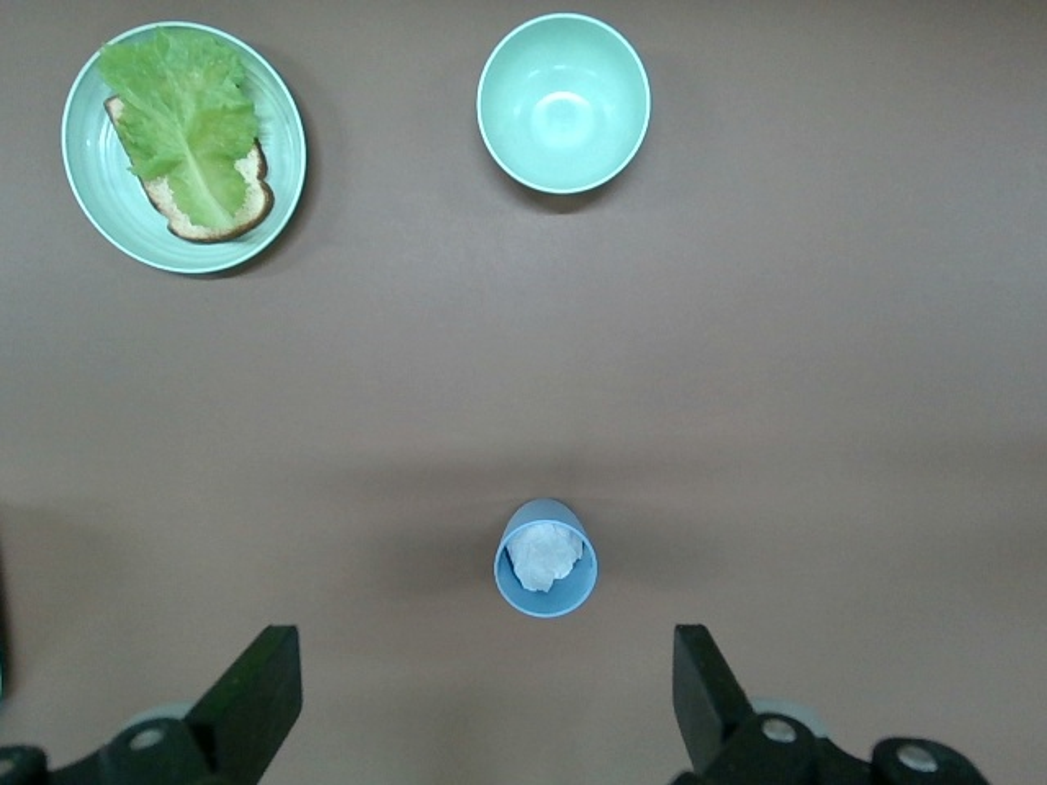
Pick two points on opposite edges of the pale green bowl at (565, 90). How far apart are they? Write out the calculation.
Physical size ≈ 13.7 cm
Edges: (478, 103), (650, 103)
Apparent size = 650 - 478 = 172 px
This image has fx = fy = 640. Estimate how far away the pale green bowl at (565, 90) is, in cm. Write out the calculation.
Depth = focal length × physical size / apparent size = 640 × 13.7 / 172 = 51.0 cm
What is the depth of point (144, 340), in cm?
56.6
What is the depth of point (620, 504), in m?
0.593
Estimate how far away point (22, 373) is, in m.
0.569
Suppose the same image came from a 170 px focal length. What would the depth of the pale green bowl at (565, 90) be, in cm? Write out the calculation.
Depth = focal length × physical size / apparent size = 170 × 13.7 / 172 = 13.5 cm
